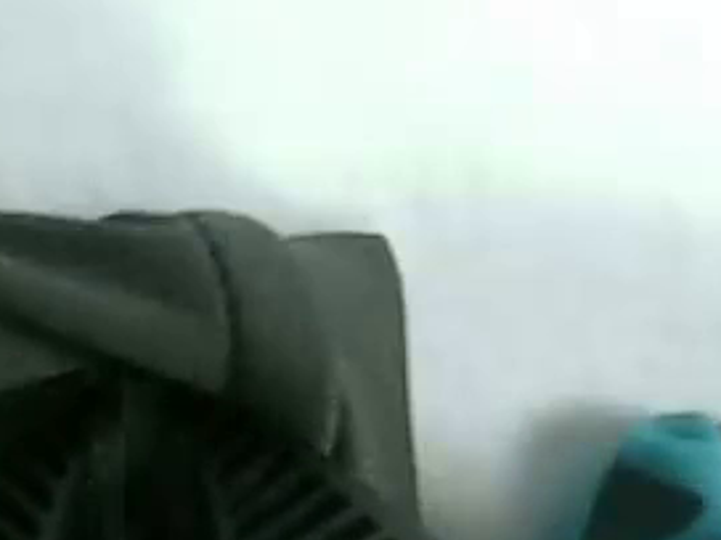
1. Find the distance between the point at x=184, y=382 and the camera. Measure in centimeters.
Around 11.8cm.
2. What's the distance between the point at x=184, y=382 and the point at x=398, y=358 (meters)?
Best guess: 0.023m.
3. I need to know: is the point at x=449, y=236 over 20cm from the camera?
No
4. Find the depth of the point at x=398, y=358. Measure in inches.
That's 5.0in.
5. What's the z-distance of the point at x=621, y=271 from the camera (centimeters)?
13.1cm.
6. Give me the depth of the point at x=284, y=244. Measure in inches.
The point at x=284, y=244 sits about 4.6in away.
